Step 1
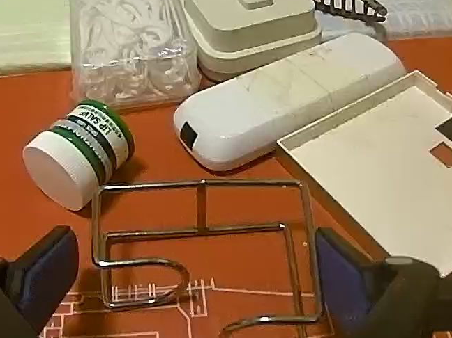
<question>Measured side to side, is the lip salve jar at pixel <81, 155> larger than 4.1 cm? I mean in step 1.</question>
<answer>no</answer>
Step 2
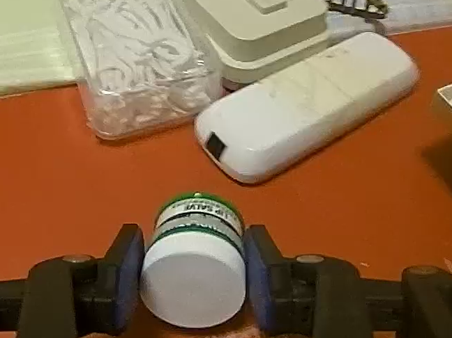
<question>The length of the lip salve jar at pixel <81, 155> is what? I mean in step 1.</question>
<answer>4.2 cm</answer>
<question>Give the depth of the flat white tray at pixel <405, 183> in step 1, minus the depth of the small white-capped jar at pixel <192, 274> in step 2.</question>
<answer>6.2 cm</answer>
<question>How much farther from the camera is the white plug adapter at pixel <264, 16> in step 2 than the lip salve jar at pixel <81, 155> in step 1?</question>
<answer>5.2 cm</answer>
